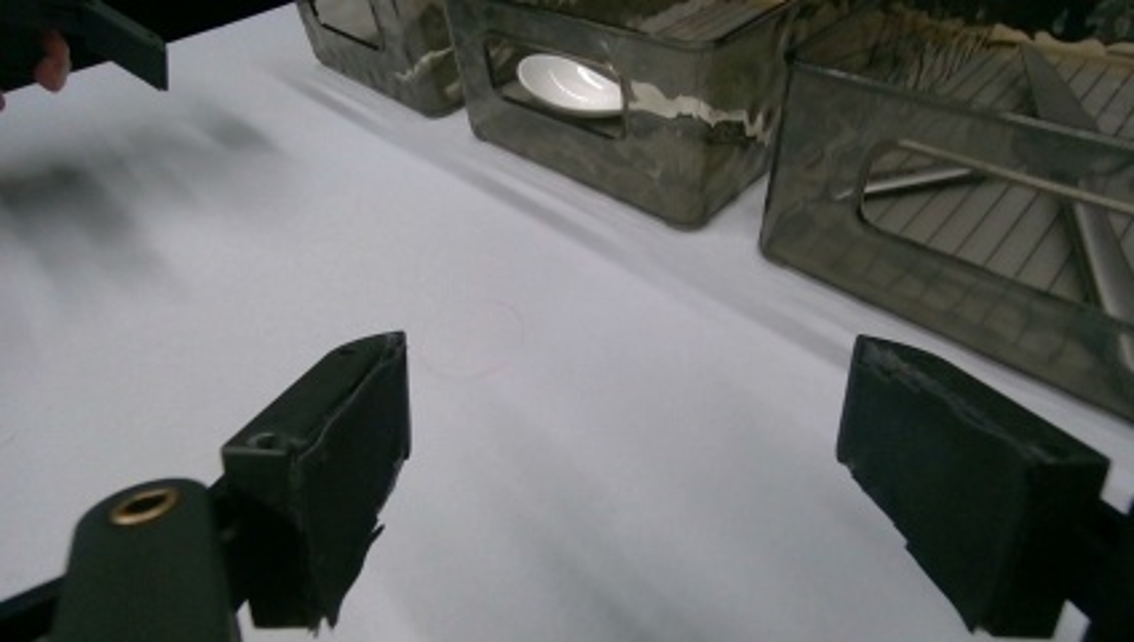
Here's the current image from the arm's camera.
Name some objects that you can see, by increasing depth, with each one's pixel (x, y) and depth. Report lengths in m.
- transparent gray plastic bin: [702, 81]; 0.197 m
- transparent gray plastic bin: [916, 175]; 0.247 m
- white bowl: [560, 84]; 0.309 m
- transparent gray plastic bin: [397, 49]; 0.319 m

